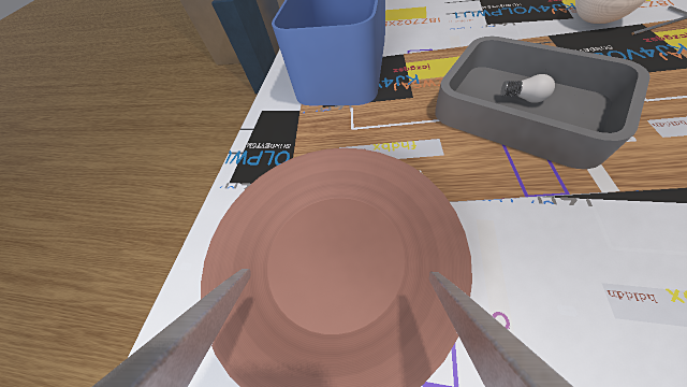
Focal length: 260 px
What's the approach-axis offset to the bulb from the fingertips? Roughly is fine. Don't use digits.
five inches
In this wrist-cam shot, should you move up or down to point straight at the plate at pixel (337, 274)?
down
is the tray at pixel (573, 100) on the gripper's right side
(yes/no)
yes
Check which is nearer my gripper tips — the spot at (666, 130) or the bin at pixel (332, 51).
the bin at pixel (332, 51)
in my own camera frame should I move up or down so I'm pointing straight at the bulb
up
